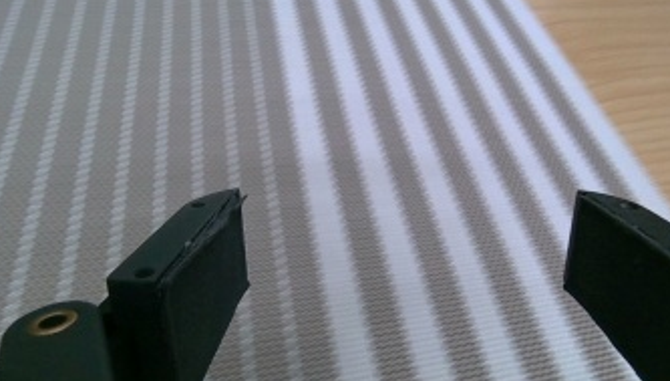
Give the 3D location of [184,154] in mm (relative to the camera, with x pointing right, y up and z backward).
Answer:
(-56, 14, -168)

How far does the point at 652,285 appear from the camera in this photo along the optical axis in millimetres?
68

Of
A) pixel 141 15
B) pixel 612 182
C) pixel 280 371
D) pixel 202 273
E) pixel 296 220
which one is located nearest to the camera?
pixel 202 273

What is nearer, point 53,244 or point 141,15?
point 53,244

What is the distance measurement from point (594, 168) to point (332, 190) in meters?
0.117

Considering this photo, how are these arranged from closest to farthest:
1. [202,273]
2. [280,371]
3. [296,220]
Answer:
[202,273]
[280,371]
[296,220]

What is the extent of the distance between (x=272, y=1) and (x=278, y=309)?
0.163 m

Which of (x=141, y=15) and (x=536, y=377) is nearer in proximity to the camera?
(x=536, y=377)

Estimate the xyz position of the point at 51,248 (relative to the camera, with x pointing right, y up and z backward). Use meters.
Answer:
(-0.088, -0.018, -0.143)

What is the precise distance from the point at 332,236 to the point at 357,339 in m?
0.036

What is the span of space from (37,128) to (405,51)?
6.26 inches

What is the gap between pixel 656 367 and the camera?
0.067 m

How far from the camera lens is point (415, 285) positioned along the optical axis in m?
0.145

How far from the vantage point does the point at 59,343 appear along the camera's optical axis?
58 millimetres

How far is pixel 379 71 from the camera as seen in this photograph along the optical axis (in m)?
0.205

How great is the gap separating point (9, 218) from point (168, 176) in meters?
0.049

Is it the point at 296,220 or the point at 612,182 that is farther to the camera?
the point at 612,182

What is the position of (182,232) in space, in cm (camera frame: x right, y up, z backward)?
(-2.6, -0.7, -7.8)

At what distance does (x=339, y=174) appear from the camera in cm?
16.8

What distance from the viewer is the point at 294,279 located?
143 millimetres

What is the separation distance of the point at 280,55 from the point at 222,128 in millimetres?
51

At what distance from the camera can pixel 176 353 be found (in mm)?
67

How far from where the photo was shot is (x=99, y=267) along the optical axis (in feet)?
0.461
